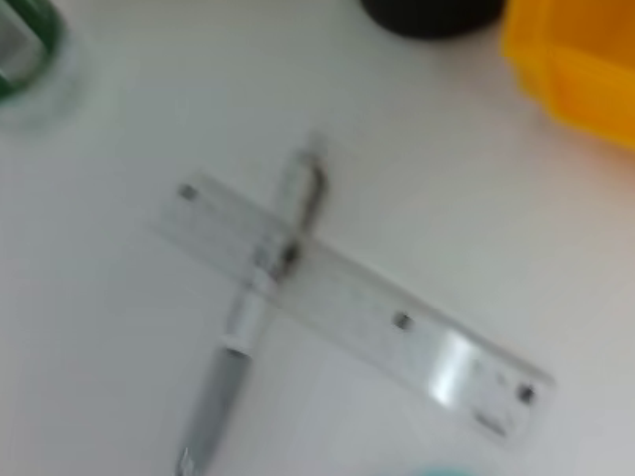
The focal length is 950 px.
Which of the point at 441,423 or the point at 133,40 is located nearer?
the point at 441,423

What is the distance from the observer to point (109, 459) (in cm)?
34.7

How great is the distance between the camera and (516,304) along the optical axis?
13.14 inches

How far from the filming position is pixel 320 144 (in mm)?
382

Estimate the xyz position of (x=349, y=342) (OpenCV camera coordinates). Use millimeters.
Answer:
(11, 38, 342)

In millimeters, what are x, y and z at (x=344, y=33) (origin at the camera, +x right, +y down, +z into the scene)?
(11, -87, 404)

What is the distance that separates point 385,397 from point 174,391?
79 millimetres

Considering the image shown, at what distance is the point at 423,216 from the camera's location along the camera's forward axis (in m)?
0.36

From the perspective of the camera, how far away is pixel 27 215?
15.91 inches

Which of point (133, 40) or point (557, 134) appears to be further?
point (133, 40)

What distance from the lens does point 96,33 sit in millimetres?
440

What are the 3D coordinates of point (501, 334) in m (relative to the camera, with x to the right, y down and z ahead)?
(0.064, 0.034, 0.330)

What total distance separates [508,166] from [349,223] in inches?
2.51

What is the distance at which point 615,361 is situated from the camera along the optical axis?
31.8 cm

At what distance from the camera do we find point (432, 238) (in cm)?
35.2

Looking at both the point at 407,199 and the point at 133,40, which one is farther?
the point at 133,40

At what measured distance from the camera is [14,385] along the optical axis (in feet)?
1.21

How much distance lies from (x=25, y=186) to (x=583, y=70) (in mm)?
239

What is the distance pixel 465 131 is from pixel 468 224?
40 millimetres

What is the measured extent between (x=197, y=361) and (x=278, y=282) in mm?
41

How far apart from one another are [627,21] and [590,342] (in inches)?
5.06
